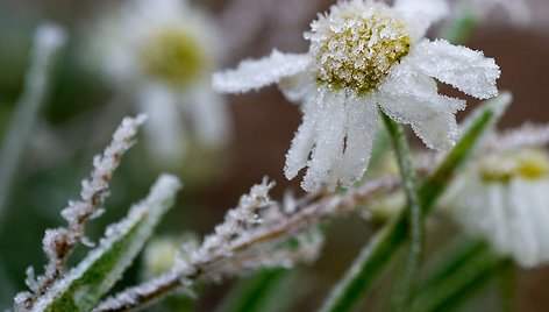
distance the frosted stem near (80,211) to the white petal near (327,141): 25 mm
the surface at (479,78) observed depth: 133 mm
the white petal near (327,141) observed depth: 139 mm
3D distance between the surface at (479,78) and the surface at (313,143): 18 mm
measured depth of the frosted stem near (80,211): 141 mm
